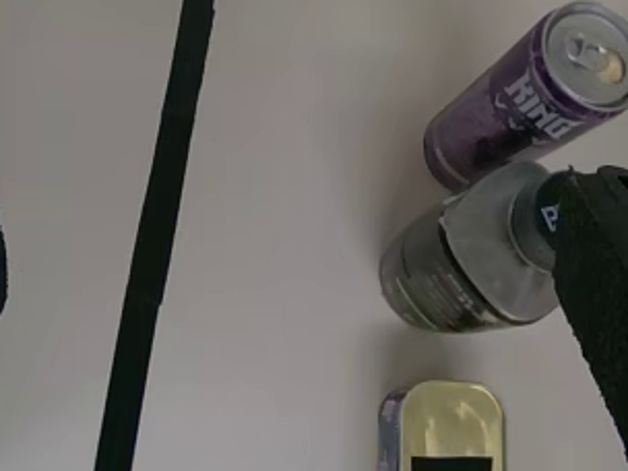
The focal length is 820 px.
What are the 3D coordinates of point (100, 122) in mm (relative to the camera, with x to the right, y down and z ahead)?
(-120, -64, 454)

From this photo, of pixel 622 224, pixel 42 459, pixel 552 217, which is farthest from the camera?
pixel 42 459

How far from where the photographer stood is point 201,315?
0.447 meters

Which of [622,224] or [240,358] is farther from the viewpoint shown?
[240,358]

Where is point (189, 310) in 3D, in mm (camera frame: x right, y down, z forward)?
(-67, 39, 446)

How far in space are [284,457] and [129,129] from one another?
19.8 centimetres

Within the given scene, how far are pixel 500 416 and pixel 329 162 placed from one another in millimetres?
170

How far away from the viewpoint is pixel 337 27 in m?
0.499

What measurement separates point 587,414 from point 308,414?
0.168 m

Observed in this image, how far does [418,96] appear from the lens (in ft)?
1.648

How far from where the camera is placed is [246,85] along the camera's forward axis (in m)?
0.478

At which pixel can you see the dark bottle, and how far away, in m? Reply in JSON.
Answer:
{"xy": [451, 269], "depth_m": 0.368}

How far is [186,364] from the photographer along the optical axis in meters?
0.441

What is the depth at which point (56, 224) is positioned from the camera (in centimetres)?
43.9

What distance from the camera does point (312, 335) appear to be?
18.05 inches

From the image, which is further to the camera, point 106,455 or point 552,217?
point 106,455

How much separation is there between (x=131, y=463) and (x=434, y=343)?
0.578 ft

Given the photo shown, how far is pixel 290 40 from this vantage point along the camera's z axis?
1.610ft
